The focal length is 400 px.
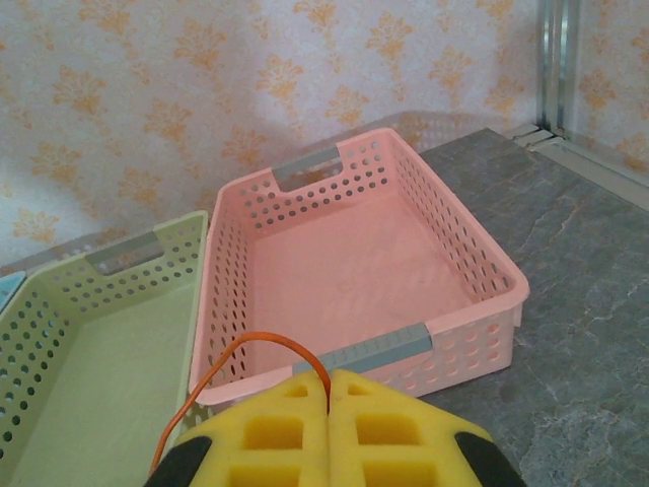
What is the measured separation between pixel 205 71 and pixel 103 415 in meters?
0.368

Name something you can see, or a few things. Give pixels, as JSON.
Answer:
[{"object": "orange cable", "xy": [262, 336]}]

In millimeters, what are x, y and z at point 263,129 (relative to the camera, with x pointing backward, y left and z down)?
(-501, 83, -140)

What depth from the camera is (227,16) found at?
429 millimetres

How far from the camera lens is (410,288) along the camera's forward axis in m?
0.358

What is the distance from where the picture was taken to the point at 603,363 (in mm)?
259

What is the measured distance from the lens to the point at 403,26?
0.473 m

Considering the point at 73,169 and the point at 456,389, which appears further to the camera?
the point at 73,169

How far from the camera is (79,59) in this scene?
421mm

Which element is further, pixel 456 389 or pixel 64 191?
pixel 64 191

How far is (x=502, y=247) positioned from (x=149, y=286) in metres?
0.380

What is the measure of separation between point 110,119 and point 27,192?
0.466 ft

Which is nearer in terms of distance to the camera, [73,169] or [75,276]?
[75,276]

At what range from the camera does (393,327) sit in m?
0.328

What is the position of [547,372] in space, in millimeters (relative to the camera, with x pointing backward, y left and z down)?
(-265, -147, 89)

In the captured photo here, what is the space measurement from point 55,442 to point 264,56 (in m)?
0.435

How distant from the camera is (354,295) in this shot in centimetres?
37.1

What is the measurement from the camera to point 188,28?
42.8 cm
